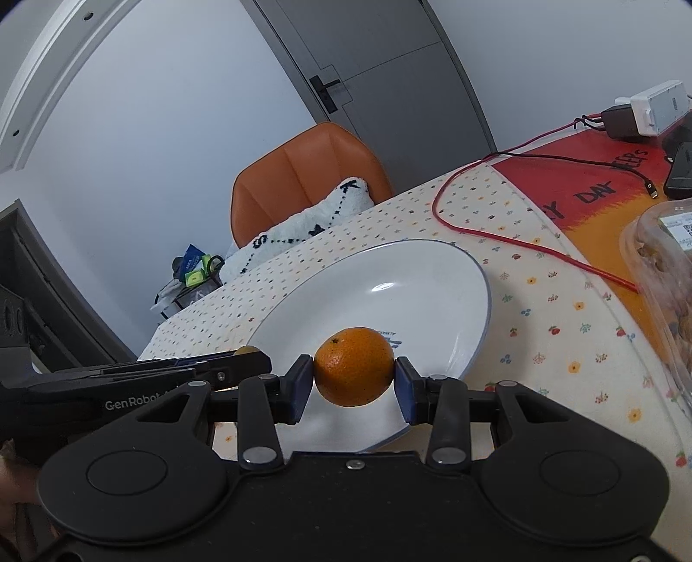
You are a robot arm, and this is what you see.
The distance between the lens and pixel [204, 122] is 1608 mm.
Relative to the camera, pixel [302, 421] sits at a depth of 212 mm.
Of pixel [536, 209] and the orange mandarin at [354, 366], the one nearer the lens is the orange mandarin at [354, 366].
